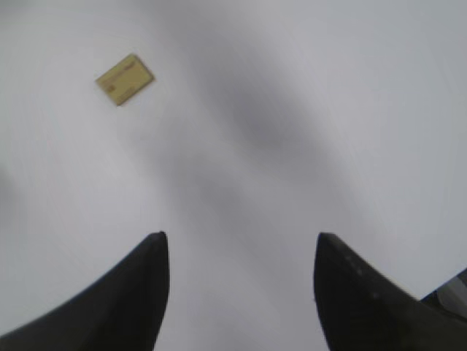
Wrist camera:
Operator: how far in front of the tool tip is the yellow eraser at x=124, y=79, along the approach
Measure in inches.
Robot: Approximately 5.8 in.
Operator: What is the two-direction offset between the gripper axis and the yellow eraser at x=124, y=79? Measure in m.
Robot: It's 0.079 m left and 0.040 m up in the gripper's frame.
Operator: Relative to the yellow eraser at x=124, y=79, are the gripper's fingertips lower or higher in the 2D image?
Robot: The gripper's fingertips are lower in the 2D image.
